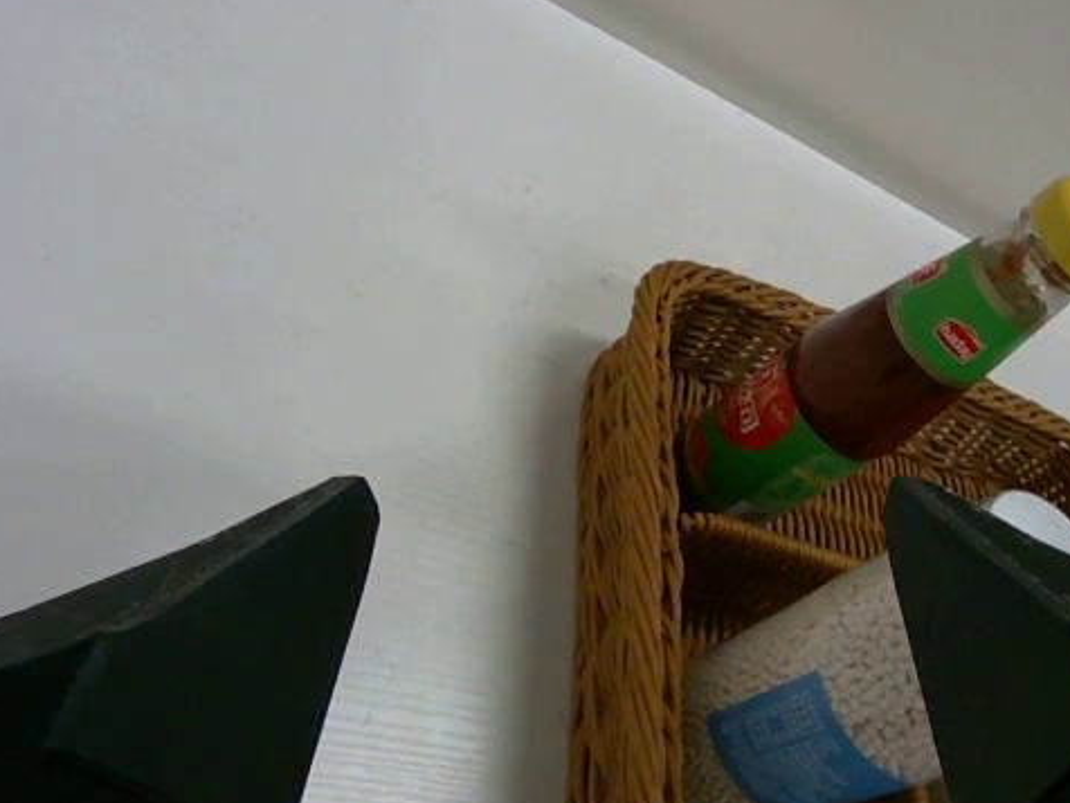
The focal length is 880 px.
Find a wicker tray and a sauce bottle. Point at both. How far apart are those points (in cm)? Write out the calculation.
Wicker tray: at (673, 579), depth ≈ 27.5 cm
Sauce bottle: at (877, 370), depth ≈ 28.2 cm
Difference in the image plane ≈ 9.3 cm
Depth difference = 28.2 − 27.5 = 0.7 cm
Total distance = √(difference in the image plane² + depth difference²) = √(9.3² + 0.7²) = 9.3 cm
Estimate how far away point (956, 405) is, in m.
0.438
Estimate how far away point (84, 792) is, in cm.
7.6
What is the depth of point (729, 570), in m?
0.316
